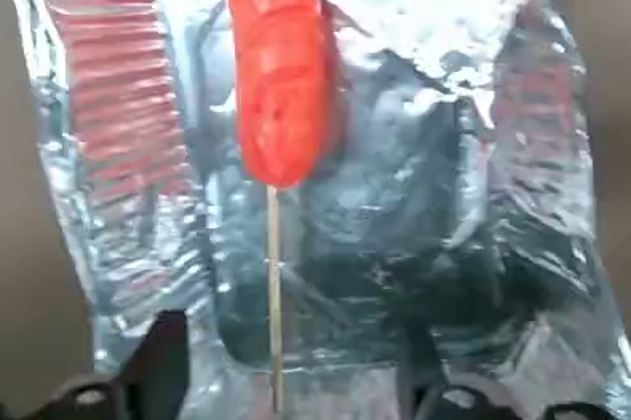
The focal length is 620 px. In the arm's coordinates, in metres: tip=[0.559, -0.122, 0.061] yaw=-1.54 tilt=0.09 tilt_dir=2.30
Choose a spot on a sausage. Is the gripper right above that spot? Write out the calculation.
Sausage: pixel (278, 51)
Spot straight below the gripper: (318, 251)
Error right in the image ≈ -0.011 m
Error up in the image ≈ 0.069 m
Image right, in the arm's axes = (cos(yaw), sin(yaw)) = (cos(-1.54), sin(-1.54)) = (0.031, -1.000)
Image up, in the arm's axes = (-sin(yaw), cos(yaw)) = (1.000, 0.031)
Move = error right * image right + error up * image up = -0.011 * (0.031, -1.000) + 0.069 * (1.000, 0.031) = (0.069, 0.013) m
Goal = tip + move = (0.559, -0.122) + (0.069, 0.013) = (0.628, -0.109) m
Length of the move = sqrt(0.069^2 + 0.013^2) = 0.070 m
Lined up (within 0.02 m)? 0.070 >= 0.02, so no
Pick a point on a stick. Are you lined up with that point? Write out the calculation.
Stick: pixel (273, 305)
Spot straight below the gripper: (318, 251)
Error right in the image ≈ -0.017 m
Error up in the image ≈ -0.020 m
Image right, in the arm's axes = (cos(yaw), sin(yaw)) = (cos(-1.54), sin(-1.54)) = (0.031, -1.000)
Image up, in the arm's axes = (-sin(yaw), cos(yaw)) = (1.000, 0.031)
Move = error right * image right + error up * image up = -0.017 * (0.031, -1.000) + (-0.020) * (1.000, 0.031) = (-0.021, 0.016) m
Goal = tip + move = (0.559, -0.122) + (-0.021, 0.016) = (0.538, -0.106) m
Length of the move = sqrt((-0.021)^2 + 0.016^2) = 0.026 m
Lined up (within 0.02 m)? 0.026 >= 0.02, so no
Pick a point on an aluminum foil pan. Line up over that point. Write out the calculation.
Aluminum foil pan: pixel (532, 195)
Spot straight below the gripper: (318, 251)
Error right in the image ≈ 0.063 m
Error up in the image ≈ 0.031 m
Image right, in the arm's axes = (cos(yaw), sin(yaw)) = (cos(-1.54), sin(-1.54)) = (0.031, -1.000)
Image up, in the arm's axes = (-sin(yaw), cos(yaw)) = (1.000, 0.031)
Move = error right * image right + error up * image up = 0.063 * (0.031, -1.000) + 0.031 * (1.000, 0.031) = (0.033, -0.062) m
Goal = tip + move = (0.559, -0.122) + (0.033, -0.062) = (0.592, -0.184) m
Length of the move = sqrt(0.033^2 + (-0.062)^2) = 0.070 m
Lined up before the move (within 0.02 m)? 0.070 >= 0.02, so no
